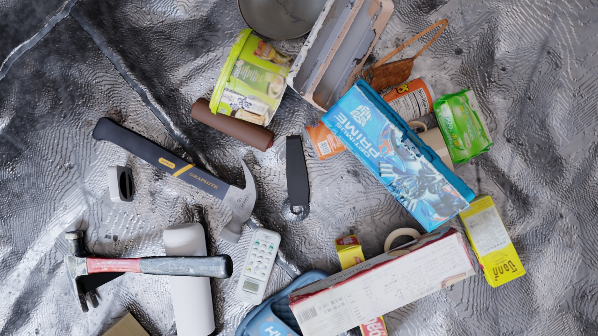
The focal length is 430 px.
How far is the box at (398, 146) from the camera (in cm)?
64.0
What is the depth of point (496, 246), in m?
0.721
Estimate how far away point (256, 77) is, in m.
0.637
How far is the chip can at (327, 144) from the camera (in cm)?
71.5
